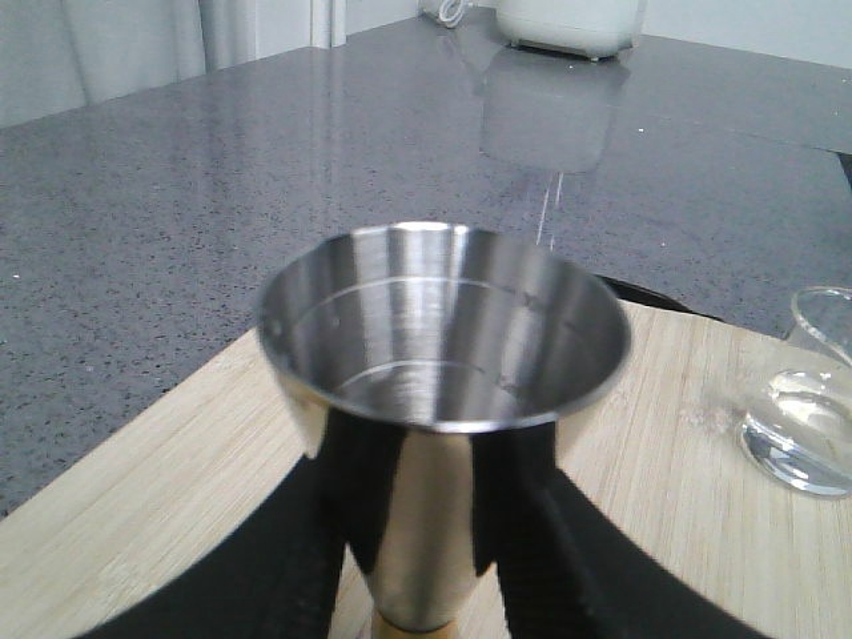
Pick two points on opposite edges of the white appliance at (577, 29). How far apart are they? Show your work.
Actual span ≈ 19.3 cm
Opposite edges: (501, 29), (638, 29)
Span in pixels = 638 - 501 = 137 px
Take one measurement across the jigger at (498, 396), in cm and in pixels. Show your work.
Actual span ≈ 4.0 cm
Opposite edges: (316, 465), (627, 348)
Span in pixels = √((627 - 316)² + (465 - 348)²) = 332 px
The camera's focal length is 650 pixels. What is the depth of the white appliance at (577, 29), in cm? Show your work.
Depth = focal length · actual span / span in pixels = 650 · 19.3 / 137 = 91.6 cm
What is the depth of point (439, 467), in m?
0.068
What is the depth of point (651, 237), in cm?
45.5
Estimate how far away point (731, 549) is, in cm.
21.2
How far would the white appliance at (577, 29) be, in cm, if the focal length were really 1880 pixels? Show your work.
Depth = focal length · actual span / span in pixels = 1880 · 19.3 / 137 = 264.8 cm
